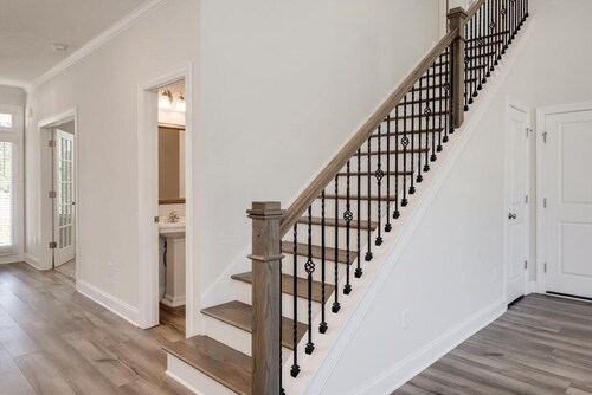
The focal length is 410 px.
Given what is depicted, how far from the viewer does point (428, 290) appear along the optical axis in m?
2.74

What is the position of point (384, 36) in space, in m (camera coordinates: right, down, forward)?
(0.99, -1.81, 4.50)

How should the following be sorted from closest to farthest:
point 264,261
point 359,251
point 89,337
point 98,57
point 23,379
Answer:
point 264,261 < point 359,251 < point 23,379 < point 89,337 < point 98,57

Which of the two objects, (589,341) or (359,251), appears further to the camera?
(589,341)

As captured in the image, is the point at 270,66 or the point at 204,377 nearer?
the point at 204,377

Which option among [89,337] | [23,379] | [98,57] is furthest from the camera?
[98,57]

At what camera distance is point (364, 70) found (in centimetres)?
423

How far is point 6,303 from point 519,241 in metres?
5.36

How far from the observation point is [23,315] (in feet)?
13.3

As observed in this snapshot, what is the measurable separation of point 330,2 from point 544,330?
3.45 m

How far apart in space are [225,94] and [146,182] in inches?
43.6

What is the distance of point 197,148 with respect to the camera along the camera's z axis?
2.90 metres

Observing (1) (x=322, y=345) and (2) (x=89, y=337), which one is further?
(2) (x=89, y=337)

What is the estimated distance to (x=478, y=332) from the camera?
10.9 feet

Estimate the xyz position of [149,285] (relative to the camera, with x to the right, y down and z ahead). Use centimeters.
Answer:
(-122, 74, 356)

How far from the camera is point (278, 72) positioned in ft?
10.9

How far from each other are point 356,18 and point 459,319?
3012 mm

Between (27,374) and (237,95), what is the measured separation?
235cm

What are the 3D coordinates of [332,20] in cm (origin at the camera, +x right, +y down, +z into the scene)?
(34, -167, 381)

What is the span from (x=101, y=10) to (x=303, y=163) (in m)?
2.11

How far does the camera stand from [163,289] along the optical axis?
14.4ft

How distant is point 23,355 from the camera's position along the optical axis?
3.15 metres

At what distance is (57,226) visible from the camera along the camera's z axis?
20.3 feet
